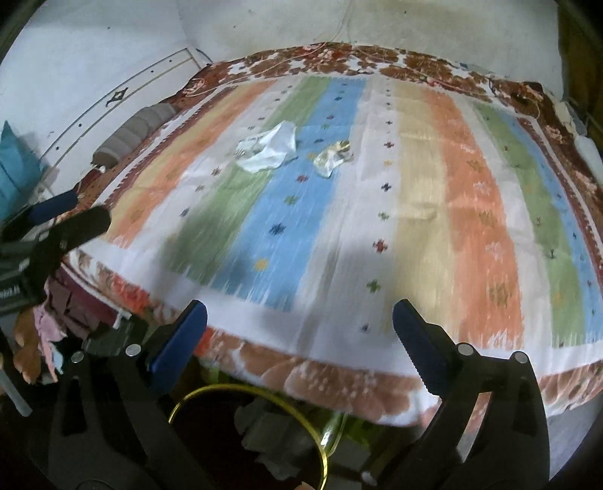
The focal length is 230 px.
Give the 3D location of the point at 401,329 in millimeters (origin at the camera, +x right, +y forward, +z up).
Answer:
(50, 100, -45)

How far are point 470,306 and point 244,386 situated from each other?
31.3 cm

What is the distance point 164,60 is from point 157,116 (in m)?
0.548

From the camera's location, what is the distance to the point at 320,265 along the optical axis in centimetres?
28.4

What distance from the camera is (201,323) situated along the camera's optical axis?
0.103 meters

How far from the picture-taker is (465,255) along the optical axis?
258mm

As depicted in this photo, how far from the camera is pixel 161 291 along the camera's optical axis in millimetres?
292

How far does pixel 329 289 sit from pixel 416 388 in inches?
6.03

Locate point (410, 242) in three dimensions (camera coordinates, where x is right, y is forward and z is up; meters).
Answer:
(0.148, 0.283, -0.006)

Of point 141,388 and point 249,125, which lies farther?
point 249,125

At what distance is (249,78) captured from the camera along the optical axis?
0.837 metres

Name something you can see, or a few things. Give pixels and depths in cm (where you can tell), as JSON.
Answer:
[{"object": "white wrapper", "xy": [270, 151], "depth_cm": 37.4}, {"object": "foil scrap", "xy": [334, 158], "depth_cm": 38.2}, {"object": "round bin", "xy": [320, 456]}]

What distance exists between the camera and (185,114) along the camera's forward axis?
735 millimetres

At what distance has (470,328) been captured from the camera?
20.3cm

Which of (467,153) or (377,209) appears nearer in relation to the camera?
(377,209)

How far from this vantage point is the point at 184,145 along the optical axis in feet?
1.822

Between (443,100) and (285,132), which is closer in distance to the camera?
(285,132)

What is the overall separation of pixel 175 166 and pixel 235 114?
0.262 metres
